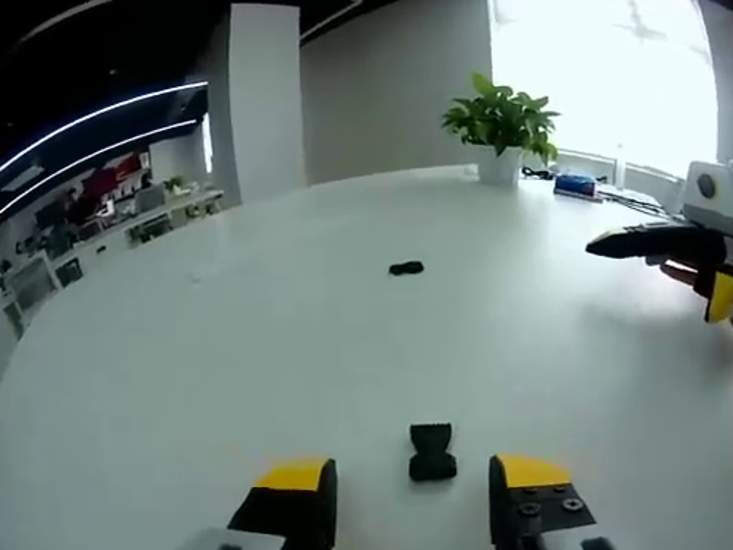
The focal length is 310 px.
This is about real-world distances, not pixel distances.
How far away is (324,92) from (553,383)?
3500 millimetres

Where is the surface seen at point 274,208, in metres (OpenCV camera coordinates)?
(-0.250, -0.182, 0.799)

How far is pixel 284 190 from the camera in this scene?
2700 mm

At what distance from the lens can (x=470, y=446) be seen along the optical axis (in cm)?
12.7

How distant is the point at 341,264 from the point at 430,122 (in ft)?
7.90

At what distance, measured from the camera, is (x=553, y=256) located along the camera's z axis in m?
0.33

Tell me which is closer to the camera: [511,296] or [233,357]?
[233,357]

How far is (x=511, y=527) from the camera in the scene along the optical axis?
54 millimetres

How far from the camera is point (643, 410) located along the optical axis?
11.5cm

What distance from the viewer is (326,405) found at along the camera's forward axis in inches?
6.53

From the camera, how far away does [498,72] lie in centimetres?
183.0

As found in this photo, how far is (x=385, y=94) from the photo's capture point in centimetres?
249.3

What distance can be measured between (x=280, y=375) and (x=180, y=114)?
20.162 feet

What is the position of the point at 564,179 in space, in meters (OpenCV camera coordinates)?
(0.579, -0.312, 0.766)

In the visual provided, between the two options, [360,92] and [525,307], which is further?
[360,92]

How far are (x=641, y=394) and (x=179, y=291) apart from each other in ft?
1.59

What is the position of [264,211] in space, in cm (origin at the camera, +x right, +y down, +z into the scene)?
(-27.2, -17.2, 77.8)

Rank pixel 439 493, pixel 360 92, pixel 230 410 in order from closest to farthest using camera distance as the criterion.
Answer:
pixel 439 493 → pixel 230 410 → pixel 360 92

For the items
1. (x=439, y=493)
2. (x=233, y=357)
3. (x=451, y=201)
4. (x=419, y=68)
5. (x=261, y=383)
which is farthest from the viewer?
(x=419, y=68)

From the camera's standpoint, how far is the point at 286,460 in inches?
5.23

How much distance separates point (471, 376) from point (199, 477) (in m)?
0.17

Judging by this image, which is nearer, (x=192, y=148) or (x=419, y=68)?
(x=419, y=68)

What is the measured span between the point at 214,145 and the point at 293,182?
2.985 feet
